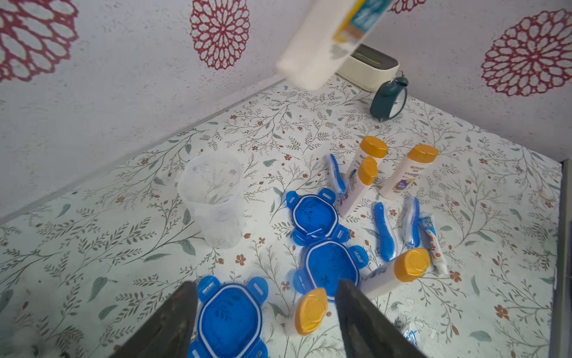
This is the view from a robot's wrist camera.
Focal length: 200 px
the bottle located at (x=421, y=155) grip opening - 39 mm
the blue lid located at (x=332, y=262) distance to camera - 322 mm
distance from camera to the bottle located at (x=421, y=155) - 325 mm
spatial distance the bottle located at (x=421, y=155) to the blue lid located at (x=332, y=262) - 219 mm
